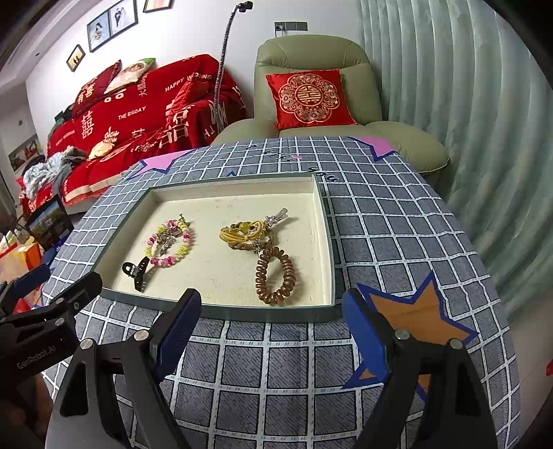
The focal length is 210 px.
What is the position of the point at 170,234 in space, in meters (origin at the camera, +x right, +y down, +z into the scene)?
(-0.140, -0.002, 0.273)

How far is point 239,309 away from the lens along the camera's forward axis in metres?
0.17

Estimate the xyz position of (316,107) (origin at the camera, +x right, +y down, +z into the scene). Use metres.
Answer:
(0.224, -0.633, 0.891)

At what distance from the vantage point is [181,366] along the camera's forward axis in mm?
156

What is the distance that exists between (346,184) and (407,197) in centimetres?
11.3

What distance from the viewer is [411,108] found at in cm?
81.6

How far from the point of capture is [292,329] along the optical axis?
0.582 ft

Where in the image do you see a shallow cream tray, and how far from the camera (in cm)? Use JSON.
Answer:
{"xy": [242, 313], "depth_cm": 17.1}

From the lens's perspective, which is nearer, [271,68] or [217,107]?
[217,107]

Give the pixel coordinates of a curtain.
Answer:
(467, 104)

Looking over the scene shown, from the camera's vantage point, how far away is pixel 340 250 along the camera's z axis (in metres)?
0.24

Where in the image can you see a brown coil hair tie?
[275,273]

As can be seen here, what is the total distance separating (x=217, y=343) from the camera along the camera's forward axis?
172mm

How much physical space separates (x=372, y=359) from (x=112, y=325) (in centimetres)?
26.2

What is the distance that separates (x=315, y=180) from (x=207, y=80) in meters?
1.46

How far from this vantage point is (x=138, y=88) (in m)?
1.15

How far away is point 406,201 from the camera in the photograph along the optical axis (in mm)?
299

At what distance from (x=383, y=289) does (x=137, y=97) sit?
6.391 ft

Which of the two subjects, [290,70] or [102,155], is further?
[102,155]

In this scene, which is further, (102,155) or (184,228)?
(102,155)
